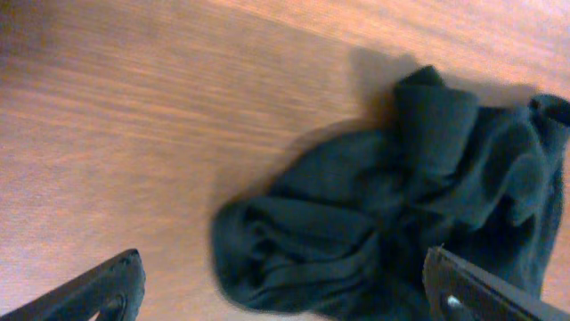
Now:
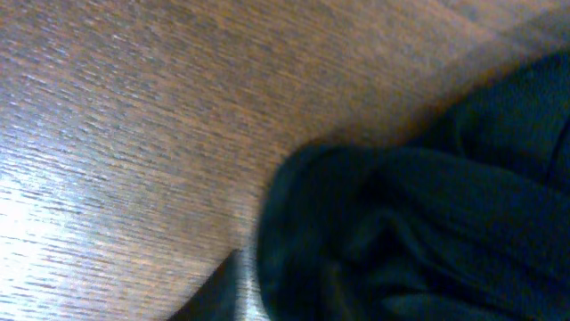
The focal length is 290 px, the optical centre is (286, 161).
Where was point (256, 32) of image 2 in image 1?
[182, 174]
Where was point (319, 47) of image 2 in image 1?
[210, 173]
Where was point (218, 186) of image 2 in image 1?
[179, 246]
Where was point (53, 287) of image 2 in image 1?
out of view
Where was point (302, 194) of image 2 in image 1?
[219, 238]
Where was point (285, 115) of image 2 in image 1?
[203, 205]
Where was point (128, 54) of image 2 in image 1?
[127, 199]
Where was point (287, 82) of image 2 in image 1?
[200, 191]
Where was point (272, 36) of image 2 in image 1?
[189, 174]
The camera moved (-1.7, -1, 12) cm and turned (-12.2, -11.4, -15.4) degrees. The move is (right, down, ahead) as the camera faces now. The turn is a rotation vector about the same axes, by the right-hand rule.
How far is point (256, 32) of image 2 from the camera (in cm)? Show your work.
Match in image 1: (182, 174)
Lens distortion: small
Without the rotation = (182, 174) rotated by (12.2, 11.4, 15.4) degrees = (250, 93)
Shift in y = 93 − 32 = 61 px
Pixels from centre = 93 − 161 = -68 px
Depth = (focal length × move down − pixels from centre × move ahead) ÷ shift = (290 × (-1) − (-68) × 12) ÷ 61 = (-290 − (-816)) ÷ 61 = 526 ÷ 61 = 8.6 cm
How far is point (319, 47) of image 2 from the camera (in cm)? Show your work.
Match in image 1: (210, 173)
Lens distortion: small
Without the rotation = (210, 173) rotated by (12.2, 11.4, 15.4) degrees = (276, 99)
Shift in y = 99 − 47 = 52 px
Pixels from centre = 99 − 161 = -62 px
Depth = (focal length × move down − pixels from centre × move ahead) ÷ shift = (290 × (-1) − (-62) × 12) ÷ 52 = (-290 − (-744)) ÷ 52 = 454 ÷ 52 = 8.7 cm
